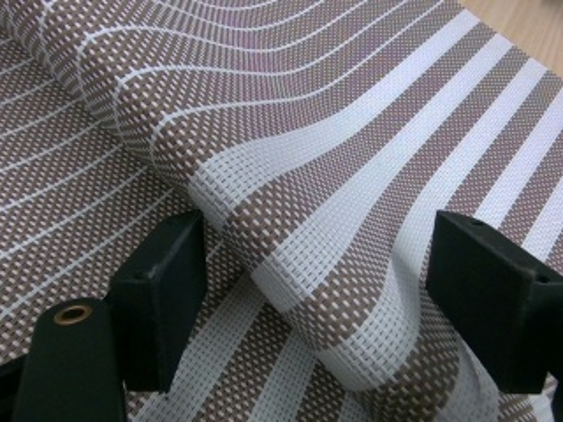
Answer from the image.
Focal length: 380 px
At what distance from the camera does the spot at 234,29 appear? Say it as you would aloud. Answer: Seventeen centimetres
I want to know how far the spot at 562,145 is from the camera. Say it as you would aloud. Answer: Eighteen centimetres
What distance is there between the spot at 562,145 and the spot at 234,29? Say it as you would aloud. Answer: Sixteen centimetres
Can you tell me whether the spot at 474,116 or the spot at 88,329 is closer to the camera? Answer: The spot at 88,329
what is distance of the spot at 102,203 to the camera
Say it as you would aloud. Answer: Twelve centimetres
Find the depth of the spot at 516,194. Say it as you would aloud. Answer: Sixteen centimetres
need distance the spot at 102,203 to the spot at 317,138
Say it as you would aloud. Answer: Eight centimetres
How far does the spot at 88,329 sit from the spot at 474,116? Say it as you would aloud. Answer: Eighteen centimetres
